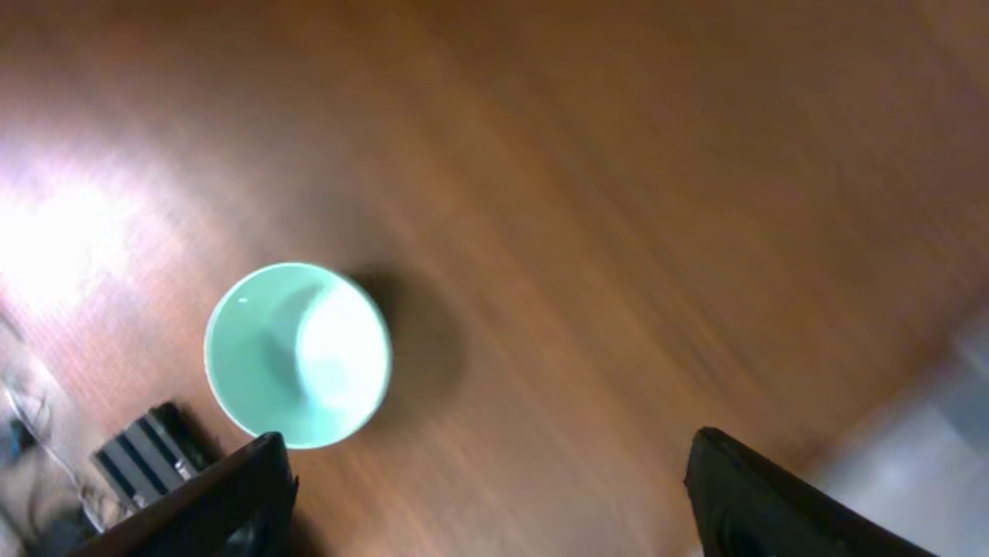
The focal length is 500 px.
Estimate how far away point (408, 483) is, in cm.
37.1
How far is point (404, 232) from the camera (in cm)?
36.3
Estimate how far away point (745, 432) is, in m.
0.361
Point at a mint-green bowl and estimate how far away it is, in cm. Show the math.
Location: (297, 348)
Edges: (297, 263), (297, 447)
Size in pixels = 447 − 263 = 184 px
Actual size ≈ 12.5 cm
Depth = focal length × actual size ÷ size in pixels = 500 × 12.5 ÷ 184 = 34.0 cm
